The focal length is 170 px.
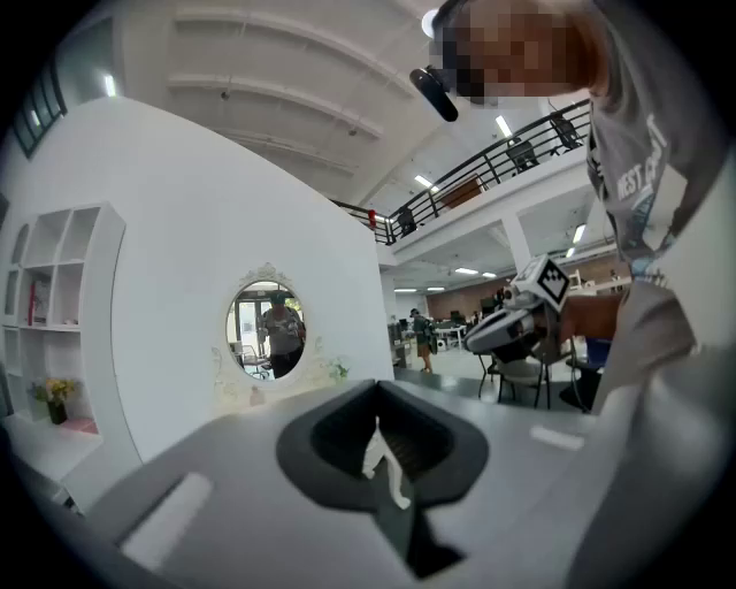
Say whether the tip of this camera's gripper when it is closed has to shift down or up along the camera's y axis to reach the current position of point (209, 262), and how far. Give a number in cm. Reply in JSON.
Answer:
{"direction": "up", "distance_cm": 23.1}

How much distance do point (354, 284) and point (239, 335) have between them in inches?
34.84

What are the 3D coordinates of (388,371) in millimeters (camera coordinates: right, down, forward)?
(149, 673, 1433)

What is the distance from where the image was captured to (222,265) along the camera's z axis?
81.6 centimetres

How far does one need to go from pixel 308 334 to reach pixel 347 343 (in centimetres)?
30.3

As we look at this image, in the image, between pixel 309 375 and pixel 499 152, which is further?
pixel 499 152

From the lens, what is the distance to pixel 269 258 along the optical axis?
3.244 ft

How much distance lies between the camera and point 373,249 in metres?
1.654

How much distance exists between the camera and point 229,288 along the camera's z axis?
0.822 metres

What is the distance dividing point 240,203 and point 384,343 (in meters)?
1.545

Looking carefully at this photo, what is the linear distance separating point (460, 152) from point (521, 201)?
2601 mm

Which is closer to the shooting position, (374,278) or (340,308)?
(340,308)

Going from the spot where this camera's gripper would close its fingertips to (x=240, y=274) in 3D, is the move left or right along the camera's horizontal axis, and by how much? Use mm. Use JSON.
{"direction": "left", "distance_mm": 764}

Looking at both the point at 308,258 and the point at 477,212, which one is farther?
the point at 477,212

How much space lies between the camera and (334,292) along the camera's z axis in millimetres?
1245

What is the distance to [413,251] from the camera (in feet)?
13.283

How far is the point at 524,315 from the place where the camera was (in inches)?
8.14

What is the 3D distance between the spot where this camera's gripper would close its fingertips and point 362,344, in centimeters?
125.2

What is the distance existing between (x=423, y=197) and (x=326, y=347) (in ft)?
14.024

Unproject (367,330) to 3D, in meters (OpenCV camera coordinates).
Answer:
(-0.029, 0.298, 1.380)

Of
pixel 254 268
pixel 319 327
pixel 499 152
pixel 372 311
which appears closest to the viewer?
pixel 254 268

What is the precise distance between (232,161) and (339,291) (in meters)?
1.345

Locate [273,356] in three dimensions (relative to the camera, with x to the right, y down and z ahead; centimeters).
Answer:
(-58.7, 37.4, 92.9)

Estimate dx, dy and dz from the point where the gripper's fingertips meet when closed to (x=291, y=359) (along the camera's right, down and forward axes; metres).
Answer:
(-0.502, 0.356, 0.877)

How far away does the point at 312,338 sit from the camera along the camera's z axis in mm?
1059

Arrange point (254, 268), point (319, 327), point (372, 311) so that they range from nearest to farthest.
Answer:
point (254, 268) < point (319, 327) < point (372, 311)

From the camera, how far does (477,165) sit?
2779 mm
